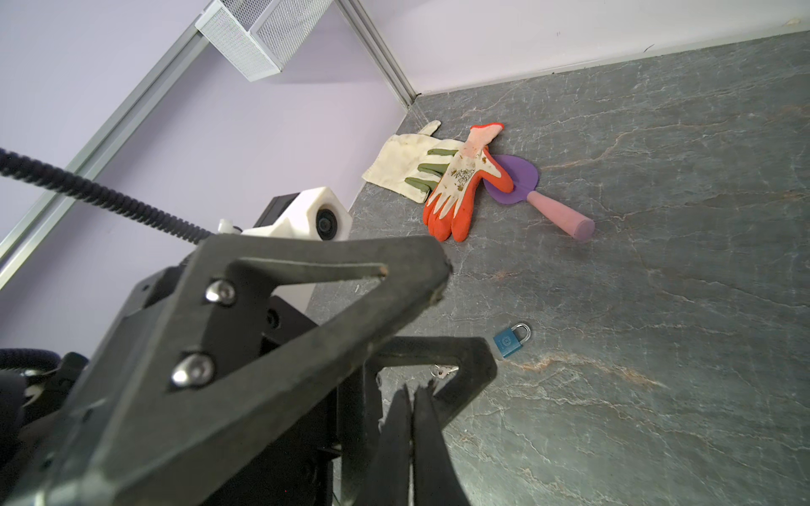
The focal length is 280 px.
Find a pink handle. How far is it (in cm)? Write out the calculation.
Position in the image: (558, 215)
Edges: (526, 197), (592, 234)
Span in pixels = sqrt((592 - 526)**2 + (234 - 197)**2) = 76 px
Physical span ~ 10.0 cm
Distance from the camera = focal length * physical span / span in pixels = 280 * 10.0 / 76 = 36.8 cm
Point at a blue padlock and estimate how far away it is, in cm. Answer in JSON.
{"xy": [511, 340], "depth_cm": 33.0}
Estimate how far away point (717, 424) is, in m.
0.22
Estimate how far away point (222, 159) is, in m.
0.54
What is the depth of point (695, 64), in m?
0.37
